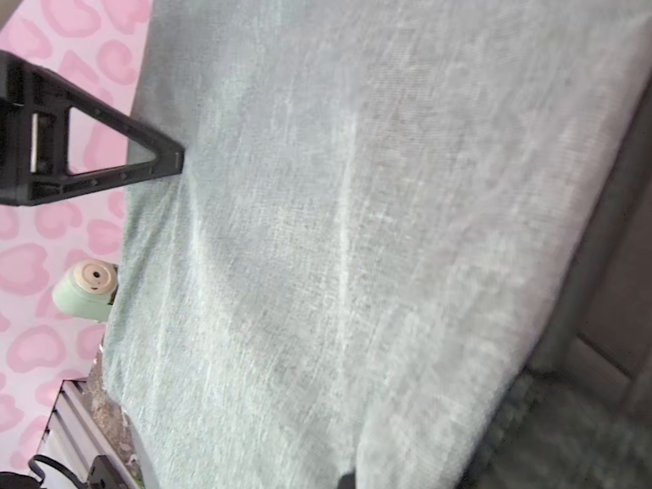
Prompt: How far away from the viewer does the point at (x=467, y=6) sit? A rough figure will do. Say it as you would aloud.
Response: eighty-eight millimetres

Prompt: Tell me which of the point at (x=385, y=232) and the point at (x=180, y=92) sits nearer to the lens.
Response: the point at (x=385, y=232)

Prompt: Range to the point at (x=258, y=423)? A rough figure will do. Say it as you would aloud.
Response: one hundred fifty-three millimetres

Prompt: I need to know: is the point at (x=113, y=345) over 680 millimetres from the camera?
Response: no

Prompt: Given the point at (x=115, y=115) and the point at (x=232, y=186), return the one farther from the camera.
Response: the point at (x=115, y=115)

Prompt: Between the point at (x=113, y=345) and the point at (x=258, y=423), how far is it? A rough figure will do. Say it as you would aloud.
Response: one hundred ninety-nine millimetres

